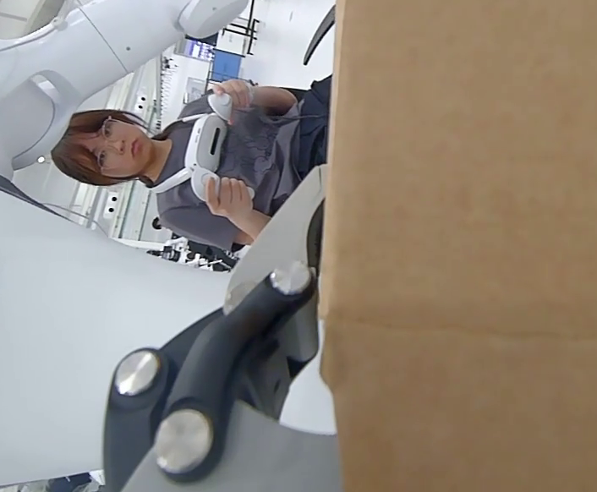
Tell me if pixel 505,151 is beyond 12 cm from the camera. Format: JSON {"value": false}
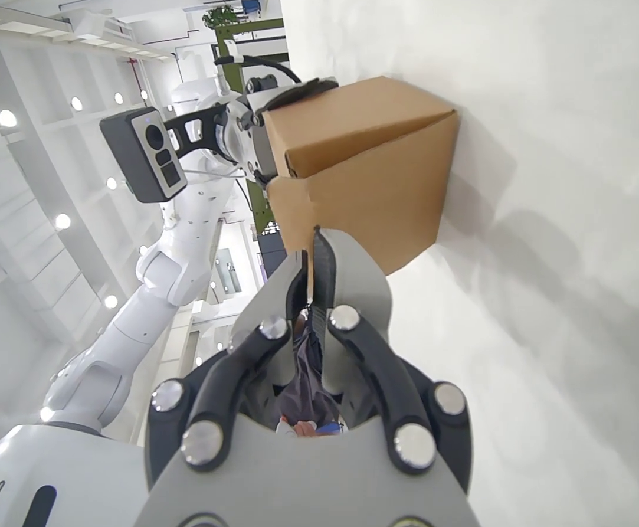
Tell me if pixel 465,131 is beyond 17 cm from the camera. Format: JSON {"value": false}
